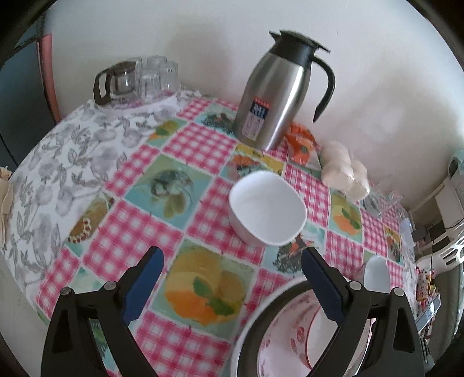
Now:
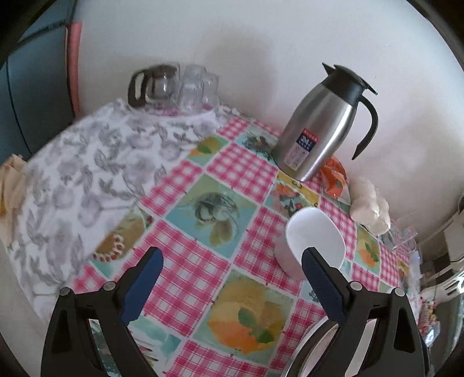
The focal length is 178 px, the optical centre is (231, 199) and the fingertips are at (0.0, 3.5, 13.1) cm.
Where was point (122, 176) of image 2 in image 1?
[90, 167]
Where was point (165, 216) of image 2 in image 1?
[124, 196]
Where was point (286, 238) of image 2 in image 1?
[230, 203]
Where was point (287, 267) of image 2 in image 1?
[241, 234]
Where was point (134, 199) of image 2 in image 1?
[99, 185]
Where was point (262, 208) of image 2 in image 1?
[217, 179]
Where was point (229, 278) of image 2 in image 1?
[182, 248]
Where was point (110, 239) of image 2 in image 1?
[80, 223]
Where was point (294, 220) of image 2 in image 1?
[240, 185]
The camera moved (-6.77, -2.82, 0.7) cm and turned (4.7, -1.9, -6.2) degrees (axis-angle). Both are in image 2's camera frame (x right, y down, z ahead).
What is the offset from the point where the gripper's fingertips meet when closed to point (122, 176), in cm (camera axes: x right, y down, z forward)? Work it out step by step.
Match in image 1: (90, 167)
Lens distortion: too large to triangulate
Depth by eye ≈ 27.1 cm
Right of the camera ≈ -19.1 cm
Down from the camera ≈ -4.1 cm
Offset = (right, down, depth) - fingertips = (-19.1, -4.1, 27.1) - (0.0, 3.5, 13.1) = (-19.1, -7.6, 14.0) cm
Between the fingers? no
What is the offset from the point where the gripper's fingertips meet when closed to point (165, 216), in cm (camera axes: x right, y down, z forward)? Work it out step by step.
Match in image 1: (124, 196)
Lens distortion: too large to triangulate
Depth by eye ≈ 25.7 cm
Right of the camera ≈ -10.0 cm
Down from the camera ≈ 2.6 cm
Offset = (right, down, depth) - fingertips = (-10.0, 2.6, 25.7) - (0.0, 3.5, 13.1) = (-10.0, -0.9, 12.6) cm
Between the fingers? no
